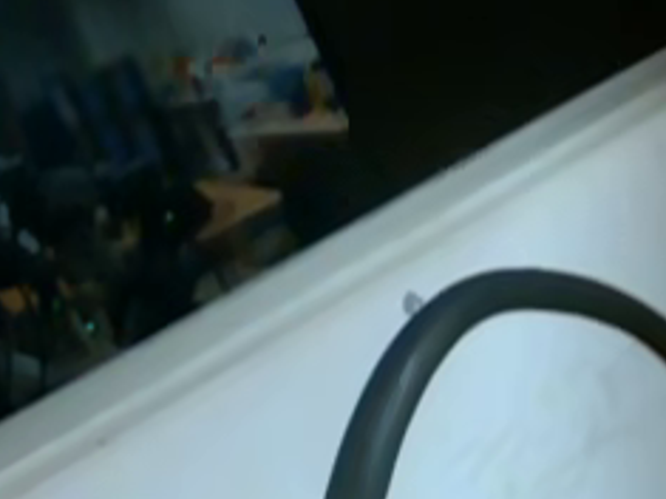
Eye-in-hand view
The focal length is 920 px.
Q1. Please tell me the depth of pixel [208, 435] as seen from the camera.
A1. About 60.1 centimeters

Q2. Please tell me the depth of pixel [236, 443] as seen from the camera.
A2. About 61.1 centimeters

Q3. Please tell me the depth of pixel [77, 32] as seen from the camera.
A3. About 67.7 centimeters

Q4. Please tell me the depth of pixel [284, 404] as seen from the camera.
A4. About 62.6 centimeters

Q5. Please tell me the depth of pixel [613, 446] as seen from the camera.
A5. About 78.4 centimeters

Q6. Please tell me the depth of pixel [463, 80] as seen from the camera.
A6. About 74.9 centimeters

